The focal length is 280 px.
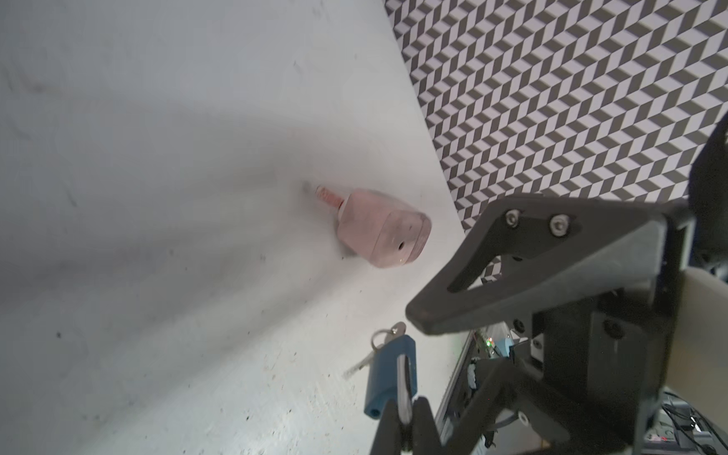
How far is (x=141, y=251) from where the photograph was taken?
16.8 cm

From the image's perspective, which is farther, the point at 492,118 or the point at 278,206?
the point at 492,118

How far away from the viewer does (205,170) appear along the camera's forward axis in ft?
0.695

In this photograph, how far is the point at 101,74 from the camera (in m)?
0.187

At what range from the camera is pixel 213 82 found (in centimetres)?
24.2

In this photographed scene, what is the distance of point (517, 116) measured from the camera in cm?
58.5

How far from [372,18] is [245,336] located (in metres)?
0.564

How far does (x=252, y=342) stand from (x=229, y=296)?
0.033m

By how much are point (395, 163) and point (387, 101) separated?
11.7 cm

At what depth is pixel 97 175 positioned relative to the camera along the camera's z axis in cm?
16.7

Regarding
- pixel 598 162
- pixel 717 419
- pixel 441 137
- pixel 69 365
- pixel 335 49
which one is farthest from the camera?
pixel 441 137

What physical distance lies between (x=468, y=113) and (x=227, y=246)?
603 millimetres

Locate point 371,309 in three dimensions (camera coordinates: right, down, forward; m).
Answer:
(0.010, 0.085, 0.297)

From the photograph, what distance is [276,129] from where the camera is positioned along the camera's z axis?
0.903 ft

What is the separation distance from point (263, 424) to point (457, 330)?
160mm

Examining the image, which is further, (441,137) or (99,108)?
(441,137)

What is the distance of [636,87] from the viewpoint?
47.4cm

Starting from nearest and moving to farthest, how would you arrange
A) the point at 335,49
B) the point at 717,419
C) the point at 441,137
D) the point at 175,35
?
the point at 717,419
the point at 175,35
the point at 335,49
the point at 441,137

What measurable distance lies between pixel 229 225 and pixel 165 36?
0.421 feet

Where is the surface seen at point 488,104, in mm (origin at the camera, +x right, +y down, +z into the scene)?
(277, -250, 611)

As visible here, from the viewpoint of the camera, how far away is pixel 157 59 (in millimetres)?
214

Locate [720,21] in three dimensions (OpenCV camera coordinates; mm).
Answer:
(561, -311, 406)

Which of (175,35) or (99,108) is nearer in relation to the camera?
(99,108)
